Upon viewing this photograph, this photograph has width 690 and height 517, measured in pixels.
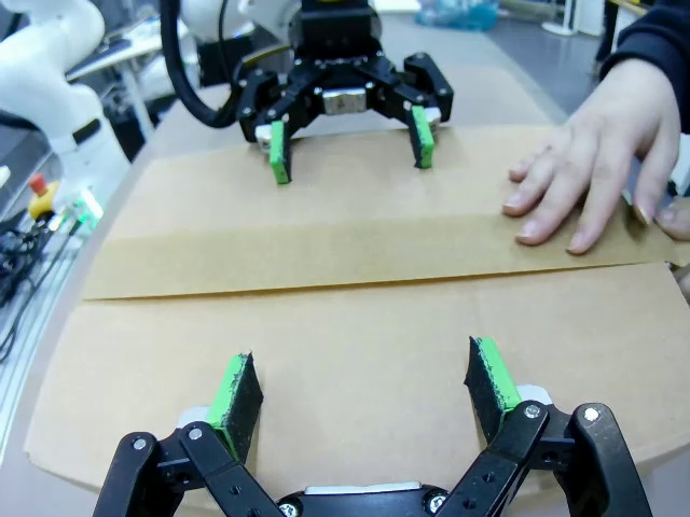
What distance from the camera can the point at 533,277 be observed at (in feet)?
0.594

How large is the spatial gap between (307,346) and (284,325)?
1.6cm

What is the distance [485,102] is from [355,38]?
0.349 m

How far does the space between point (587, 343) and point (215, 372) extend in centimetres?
16.0

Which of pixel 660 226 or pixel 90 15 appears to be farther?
pixel 90 15

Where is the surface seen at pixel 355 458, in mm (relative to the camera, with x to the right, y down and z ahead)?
(3, 67, 126)

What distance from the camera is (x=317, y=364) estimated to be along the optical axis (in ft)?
0.504

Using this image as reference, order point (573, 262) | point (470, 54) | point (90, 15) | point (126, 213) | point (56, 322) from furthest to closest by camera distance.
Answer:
point (470, 54), point (90, 15), point (56, 322), point (126, 213), point (573, 262)

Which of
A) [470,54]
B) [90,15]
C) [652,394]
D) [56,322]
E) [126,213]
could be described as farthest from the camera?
[470,54]

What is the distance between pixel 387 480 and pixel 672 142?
242 mm

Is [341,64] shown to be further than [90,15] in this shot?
No

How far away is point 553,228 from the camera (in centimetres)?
19.2

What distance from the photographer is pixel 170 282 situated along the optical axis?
0.644 ft

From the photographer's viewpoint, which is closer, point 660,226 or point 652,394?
point 652,394

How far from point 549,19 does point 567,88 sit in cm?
231.5

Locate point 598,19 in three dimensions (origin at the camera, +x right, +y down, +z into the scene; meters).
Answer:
(2.766, -2.698, 3.027)

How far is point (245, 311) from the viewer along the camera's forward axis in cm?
17.6

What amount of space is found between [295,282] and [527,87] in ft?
9.083

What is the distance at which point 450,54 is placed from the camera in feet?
8.885

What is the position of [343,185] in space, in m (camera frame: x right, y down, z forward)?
(-0.001, -0.049, 0.234)

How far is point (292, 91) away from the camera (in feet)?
0.838

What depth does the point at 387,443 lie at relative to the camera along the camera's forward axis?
0.129 meters

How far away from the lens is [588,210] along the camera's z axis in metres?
0.184
